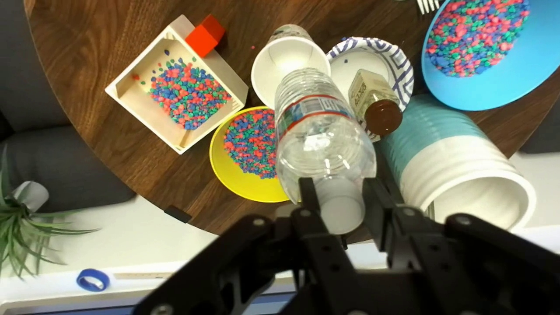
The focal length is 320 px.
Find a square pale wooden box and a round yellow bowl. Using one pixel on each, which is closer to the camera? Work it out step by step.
Square pale wooden box: at (228, 81), depth ≈ 43.5 cm
Round yellow bowl: at (231, 179), depth ≈ 52.6 cm
Depths: 43.5 < 52.6
Answer: square pale wooden box
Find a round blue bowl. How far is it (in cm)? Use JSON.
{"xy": [520, 65], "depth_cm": 43.5}
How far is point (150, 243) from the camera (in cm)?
113.0
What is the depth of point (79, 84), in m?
0.482
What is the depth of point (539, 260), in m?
0.098
